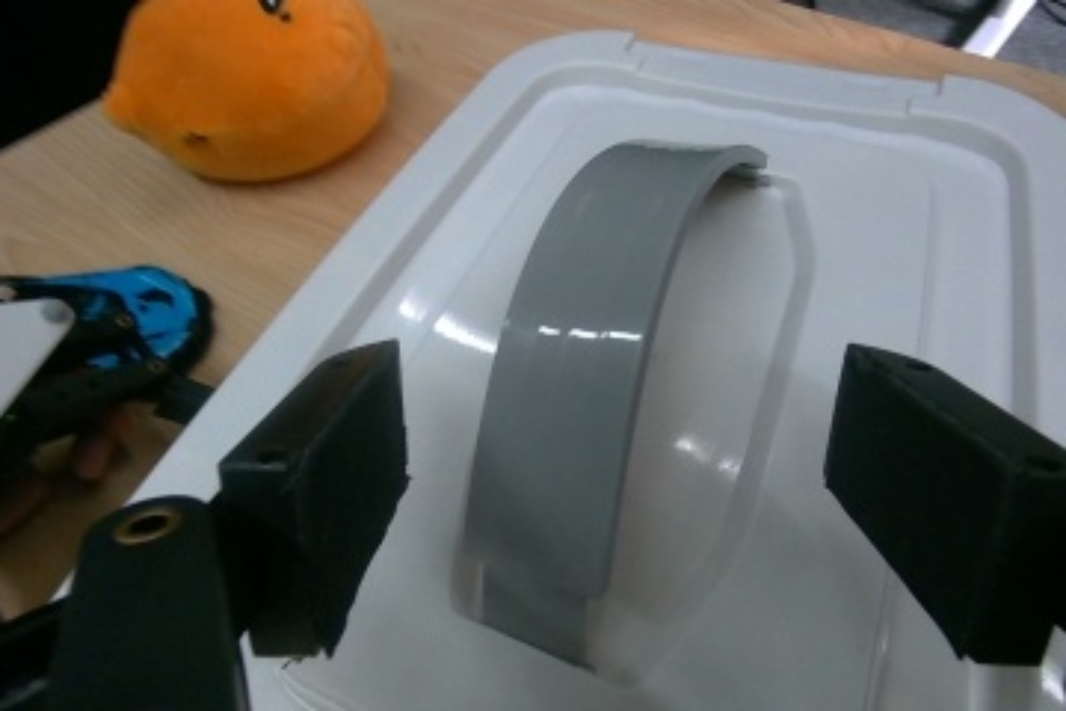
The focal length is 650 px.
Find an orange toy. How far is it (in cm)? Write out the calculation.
Position in the image: (250, 78)
Edge pixels: (108, 90), (386, 90)
Apparent size = 386 − 108 = 278 px
Physical size ≈ 14.7 cm
Distance from the camera = focal length × physical size ÷ apparent size = 650 × 14.7 ÷ 278 = 34.4 cm
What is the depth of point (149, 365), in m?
0.257
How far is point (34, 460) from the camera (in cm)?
28.7
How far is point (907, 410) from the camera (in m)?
0.078
